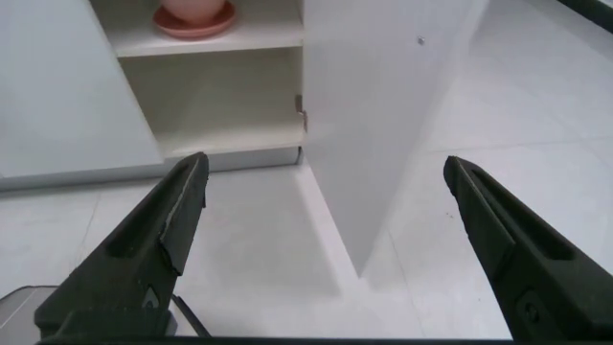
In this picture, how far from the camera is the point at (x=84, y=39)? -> 22.6 inches.
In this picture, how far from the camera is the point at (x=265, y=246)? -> 31.3 inches.
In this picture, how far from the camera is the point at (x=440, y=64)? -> 11.3 inches.
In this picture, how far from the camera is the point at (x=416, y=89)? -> 13.0 inches.
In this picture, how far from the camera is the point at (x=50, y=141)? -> 28.7 inches.
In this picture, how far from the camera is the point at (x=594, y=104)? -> 47.6 inches.
